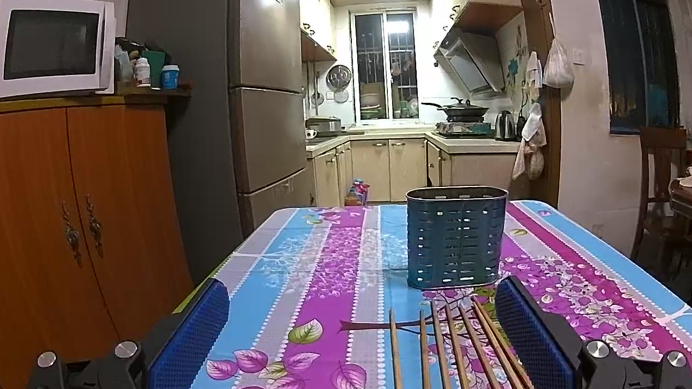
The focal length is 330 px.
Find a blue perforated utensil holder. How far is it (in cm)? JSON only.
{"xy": [455, 227], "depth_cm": 44.6}
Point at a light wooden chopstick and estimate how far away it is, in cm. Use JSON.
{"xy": [494, 338], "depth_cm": 33.4}
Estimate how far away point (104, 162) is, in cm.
67.3
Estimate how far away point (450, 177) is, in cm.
191.9
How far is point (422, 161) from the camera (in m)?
3.329
